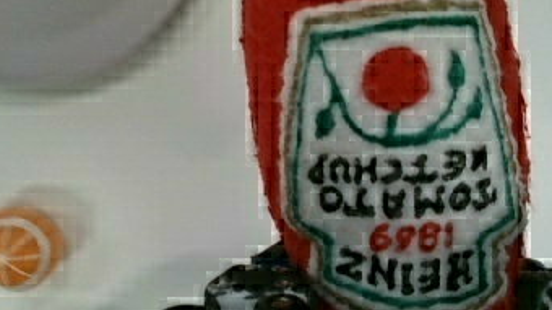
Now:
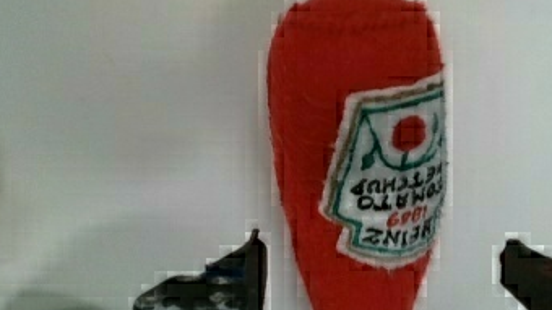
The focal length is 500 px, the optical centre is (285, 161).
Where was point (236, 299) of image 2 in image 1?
on the gripper
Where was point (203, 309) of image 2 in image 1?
on the gripper
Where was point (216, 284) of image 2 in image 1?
on the gripper
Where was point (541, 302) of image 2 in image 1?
on the gripper
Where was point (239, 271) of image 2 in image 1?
on the gripper
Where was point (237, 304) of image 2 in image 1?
on the gripper
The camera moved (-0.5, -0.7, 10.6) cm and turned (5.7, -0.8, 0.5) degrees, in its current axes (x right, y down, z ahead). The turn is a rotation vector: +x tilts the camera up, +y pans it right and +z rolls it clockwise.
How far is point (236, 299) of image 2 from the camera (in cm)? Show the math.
Match in image 1: it moves with the camera, so can't triangulate
Estimated depth: about 11.4 cm
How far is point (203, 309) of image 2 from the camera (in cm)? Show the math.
Match in image 1: it moves with the camera, so can't triangulate
Estimated depth: about 10.9 cm
